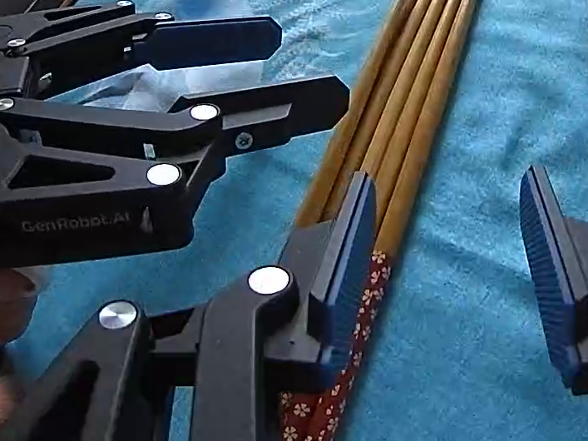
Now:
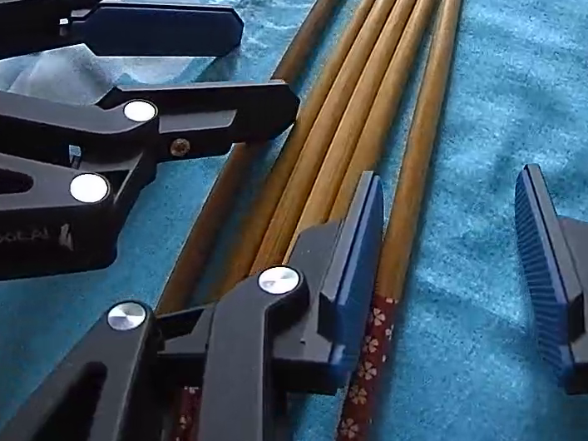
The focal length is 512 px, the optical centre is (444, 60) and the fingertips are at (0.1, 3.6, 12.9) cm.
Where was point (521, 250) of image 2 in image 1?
[527, 241]
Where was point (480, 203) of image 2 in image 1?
[493, 178]
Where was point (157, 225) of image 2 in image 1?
[233, 215]
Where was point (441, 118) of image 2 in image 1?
[462, 113]
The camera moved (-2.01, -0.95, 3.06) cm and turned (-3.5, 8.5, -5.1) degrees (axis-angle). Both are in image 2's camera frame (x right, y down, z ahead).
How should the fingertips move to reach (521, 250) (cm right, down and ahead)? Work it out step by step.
Same point in image 1: (527, 241)
Lens distortion: small
With the camera's turn undone = (527, 241) rotated by (3.5, -8.5, 5.1) degrees = (435, 208)
Parallax in x = 435 − 521 = -86 px
Pixels from centre = 435 − 444 = -9 px
Depth = (focal length × move right − pixels from centre × move ahead) ÷ parallax = (512 × (-2.01) − (-9) × 3.06) ÷ (-86) = (-1029.12 − (-27.54)) ÷ (-86) = -1001.58 ÷ (-86) = 11.6 cm
Right of the camera ≈ 1.8 cm
Down from the camera ≈ 4.6 cm
From the fingertips = (right, down, depth) − fingertips = (1.8, 4.6, 11.6) − (0.1, 3.6, 12.9) = (1.7, 1.0, -1.3) cm
Between the fingers? yes
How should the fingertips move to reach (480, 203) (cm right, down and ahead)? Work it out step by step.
Same point in image 1: (493, 178)
Lens distortion: small
With the camera's turn undone = (493, 178) rotated by (3.5, -8.5, 5.1) degrees = (408, 146)
Parallax in x = 408 − 480 = -72 px
Pixels from centre = 408 − 444 = -36 px
Depth = (focal length × move right − pixels from centre × move ahead) ÷ parallax = (512 × (-2.01) − (-36) × 3.06) ÷ (-72) = (-1029.12 − (-110.16)) ÷ (-72) = -918.96 ÷ (-72) = 12.8 cm
Right of the camera = (x − centre x) × depth ÷ focal length = (480 − 444) × 12.8 ÷ 512 = 0.9 cm
Down from the camera = (y − centre y) × depth ÷ focal length = (203 − 60) × 12.8 ÷ 512 = 3.6 cm
From the fingertips = (right, down, depth) − fingertips = (0.9, 3.6, 12.8) − (0.1, 3.6, 12.9) = (0.8, 0.0, -0.1) cm
Between the fingers? yes
